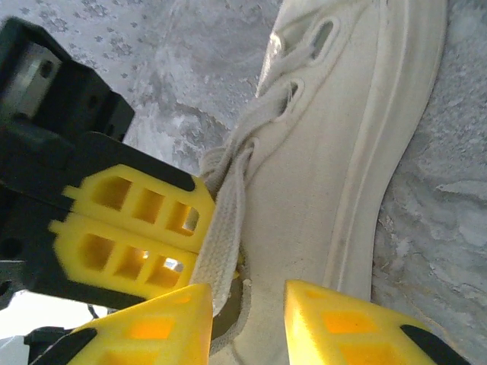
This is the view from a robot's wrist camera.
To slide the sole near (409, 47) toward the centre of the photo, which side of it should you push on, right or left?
Right.
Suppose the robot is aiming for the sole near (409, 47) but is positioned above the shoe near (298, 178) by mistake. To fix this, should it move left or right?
Right.
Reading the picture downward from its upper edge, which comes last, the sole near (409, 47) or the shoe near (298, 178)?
The shoe.
